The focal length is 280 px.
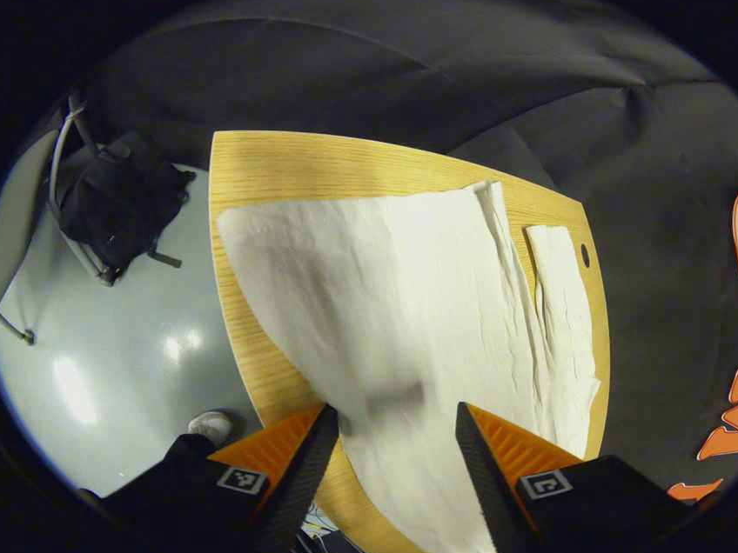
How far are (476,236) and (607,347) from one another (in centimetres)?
60.6

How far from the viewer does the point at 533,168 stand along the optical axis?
1.891 feet

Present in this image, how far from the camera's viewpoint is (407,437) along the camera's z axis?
0.167 m

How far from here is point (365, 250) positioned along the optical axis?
17.6 centimetres

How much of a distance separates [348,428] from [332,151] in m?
0.208

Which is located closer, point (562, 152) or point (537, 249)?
point (537, 249)

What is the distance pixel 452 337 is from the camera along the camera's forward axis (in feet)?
0.665

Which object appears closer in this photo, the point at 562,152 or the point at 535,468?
the point at 535,468

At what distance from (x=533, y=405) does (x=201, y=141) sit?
3.034ft

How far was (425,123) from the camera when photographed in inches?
22.27

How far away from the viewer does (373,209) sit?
0.185 m

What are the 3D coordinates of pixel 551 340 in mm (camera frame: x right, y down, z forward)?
(234, 92, 295)

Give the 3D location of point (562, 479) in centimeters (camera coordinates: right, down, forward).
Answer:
(5.6, 6.9, 4.5)

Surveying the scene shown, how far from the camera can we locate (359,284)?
17.0 cm

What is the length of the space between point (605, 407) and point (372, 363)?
0.794 metres

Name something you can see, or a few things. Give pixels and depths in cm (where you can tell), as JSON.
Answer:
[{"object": "white shoe", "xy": [211, 424], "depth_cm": 52.7}, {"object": "dark bag", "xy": [117, 201]}, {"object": "wooden table", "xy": [261, 175], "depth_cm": 14.8}]

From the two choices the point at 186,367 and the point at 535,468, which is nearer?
the point at 535,468

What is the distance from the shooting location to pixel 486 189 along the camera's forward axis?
0.810ft
